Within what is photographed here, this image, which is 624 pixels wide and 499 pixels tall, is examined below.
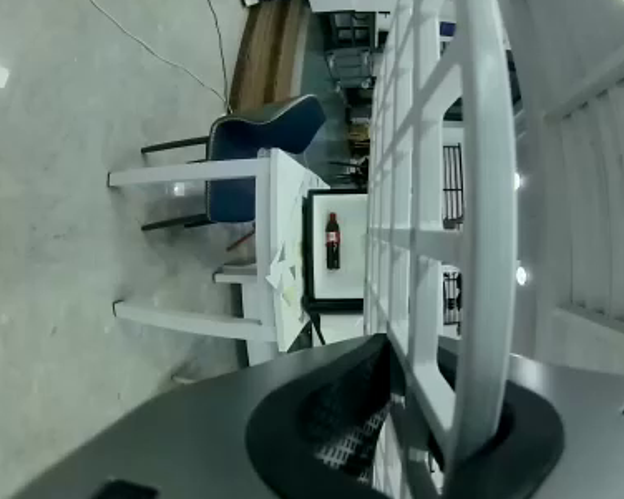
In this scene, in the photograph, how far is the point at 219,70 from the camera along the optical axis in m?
1.501

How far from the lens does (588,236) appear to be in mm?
1218

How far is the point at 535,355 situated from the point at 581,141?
7.146 ft

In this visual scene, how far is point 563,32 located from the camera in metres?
0.960

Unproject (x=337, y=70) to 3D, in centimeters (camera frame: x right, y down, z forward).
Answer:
(24.8, -287.4, 348.1)

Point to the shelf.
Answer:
(487, 128)

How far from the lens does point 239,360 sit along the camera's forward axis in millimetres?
1922

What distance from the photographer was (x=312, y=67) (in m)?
2.767

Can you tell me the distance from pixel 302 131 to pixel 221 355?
1.521 meters

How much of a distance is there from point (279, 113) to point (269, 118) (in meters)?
0.039

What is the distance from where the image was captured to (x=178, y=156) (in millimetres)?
1397

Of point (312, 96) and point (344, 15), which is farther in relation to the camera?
point (344, 15)

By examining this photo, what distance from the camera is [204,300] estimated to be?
1.611 m

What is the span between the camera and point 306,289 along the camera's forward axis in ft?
3.143

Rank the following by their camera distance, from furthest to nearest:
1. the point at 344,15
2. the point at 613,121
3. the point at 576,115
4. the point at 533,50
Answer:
the point at 344,15
the point at 533,50
the point at 576,115
the point at 613,121

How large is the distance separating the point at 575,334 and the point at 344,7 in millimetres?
4115

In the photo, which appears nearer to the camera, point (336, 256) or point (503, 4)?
point (336, 256)

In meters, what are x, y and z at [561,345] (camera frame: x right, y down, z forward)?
(2.185, 1.014, 1.513)
